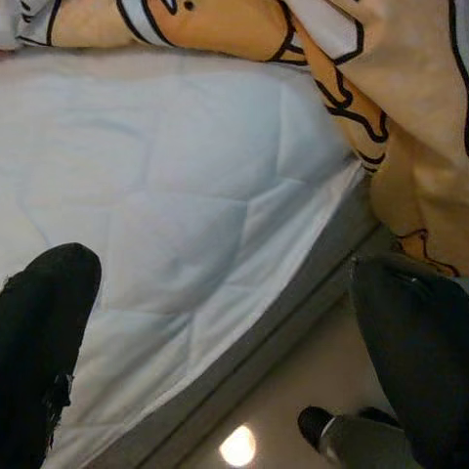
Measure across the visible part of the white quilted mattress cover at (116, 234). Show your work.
Physical span ≈ 36.8 cm
Edge pixels: (116, 52), (116, 438)
Apparent span = 438 − 52 = 386 px
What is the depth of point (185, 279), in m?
0.337
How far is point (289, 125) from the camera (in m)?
0.340
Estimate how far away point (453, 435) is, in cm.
6.4
